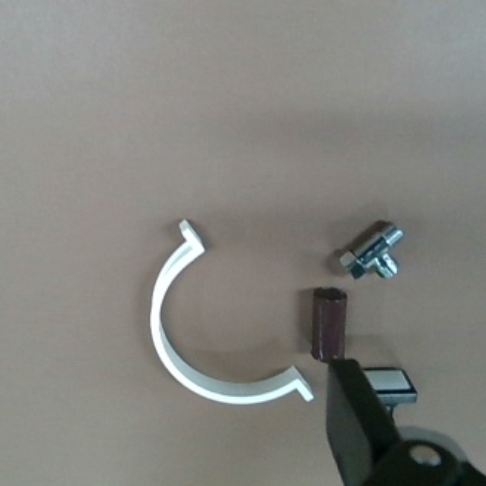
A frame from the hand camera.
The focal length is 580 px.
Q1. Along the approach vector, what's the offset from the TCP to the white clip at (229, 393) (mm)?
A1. Approx. 345 millimeters.

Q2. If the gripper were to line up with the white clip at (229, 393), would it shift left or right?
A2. I'd say right.

